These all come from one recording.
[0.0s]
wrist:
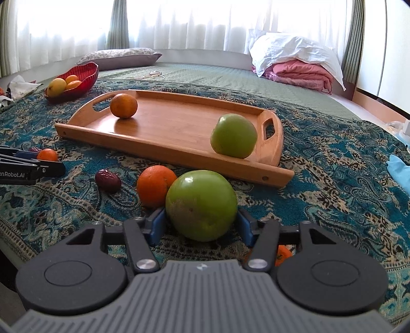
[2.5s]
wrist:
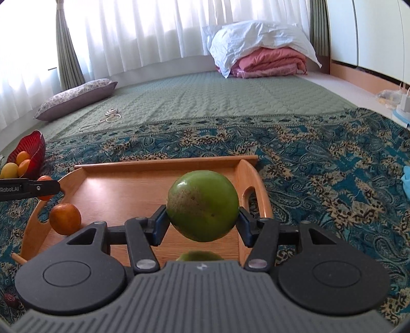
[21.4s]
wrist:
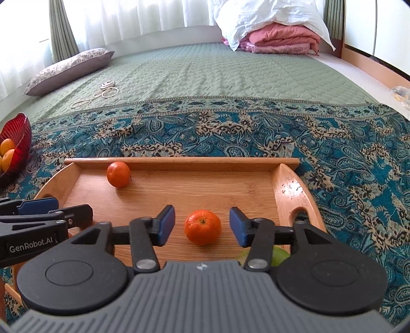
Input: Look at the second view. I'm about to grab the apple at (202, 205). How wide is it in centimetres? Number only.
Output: 4.5
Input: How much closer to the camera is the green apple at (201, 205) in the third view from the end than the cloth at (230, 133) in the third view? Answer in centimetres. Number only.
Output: 22.3
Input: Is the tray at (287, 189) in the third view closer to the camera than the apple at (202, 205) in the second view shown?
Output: No.
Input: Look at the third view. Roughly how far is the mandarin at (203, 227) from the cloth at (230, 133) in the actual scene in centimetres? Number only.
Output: 20.1
